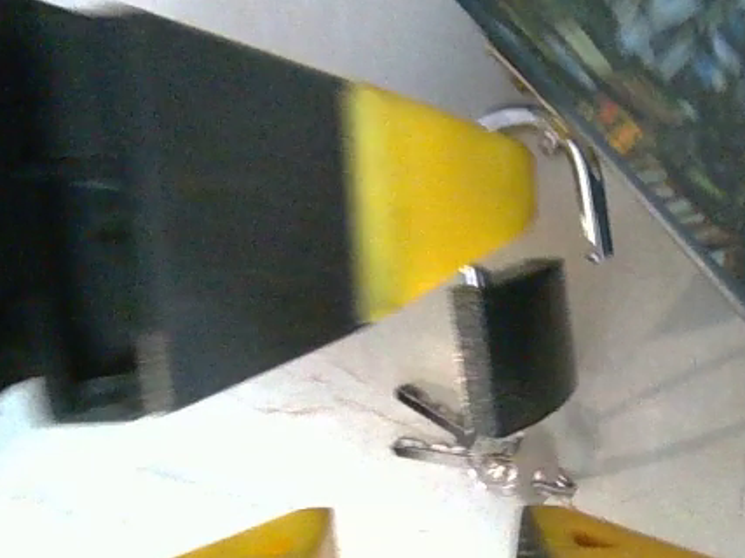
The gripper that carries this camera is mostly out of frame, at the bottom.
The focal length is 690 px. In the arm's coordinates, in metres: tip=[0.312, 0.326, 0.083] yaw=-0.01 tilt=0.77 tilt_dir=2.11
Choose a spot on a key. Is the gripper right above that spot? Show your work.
Key: at (478, 452)
Spot straight below the gripper: (567, 491)
Offset right in the image ≈ -0.022 m
Offset up in the image ≈ 0.008 m
Image right, in the arm's axes = (cos(yaw), sin(yaw)) = (cos(-0.01), sin(-0.01)) = (1.000, -0.010)
Image up, in the arm's axes = (-sin(yaw), cos(yaw)) = (0.010, 1.000)
Move = offset right · image right + offset up · image up = -0.022 · (1.000, -0.010) + 0.008 · (0.010, 1.000) = (-0.022, 0.008) m
Goal = tip + move = (0.312, 0.326) + (-0.022, 0.008) = (0.290, 0.334) m
Length of the move = √((-0.022)² + 0.008²) = 0.023 m
Lined up (within 0.02 m)? 0.023 ≥ 0.02, so no
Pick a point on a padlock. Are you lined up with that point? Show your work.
Padlock: at (522, 335)
Spot straight below the gripper: (567, 491)
Offset right in the image ≈ 0.004 m
Offset up in the image ≈ 0.031 m
Image right, in the arm's axes = (cos(yaw), sin(yaw)) = (cos(-0.01), sin(-0.01)) = (1.000, -0.010)
Image up, in the arm's axes = (-sin(yaw), cos(yaw)) = (0.010, 1.000)
Move = offset right · image right + offset up · image up = 0.004 · (1.000, -0.010) + 0.031 · (0.010, 1.000) = (0.004, 0.031) m
Goal = tip + move = (0.312, 0.326) + (0.004, 0.031) = (0.316, 0.357) m
Length of the move = √(0.004² + 0.031²) = 0.031 m
Lined up (within 0.02 m)? 0.031 ≥ 0.02, so no
